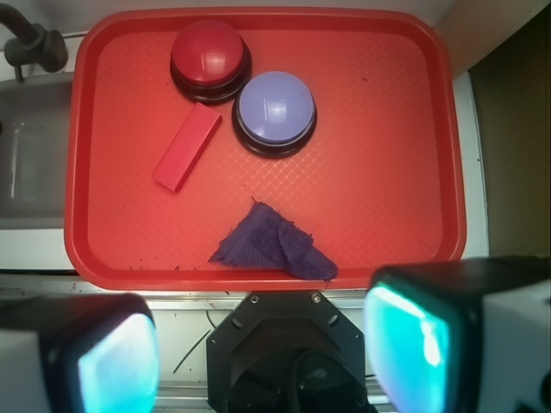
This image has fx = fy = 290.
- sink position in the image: column 30, row 164
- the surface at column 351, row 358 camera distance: 26.1 cm.
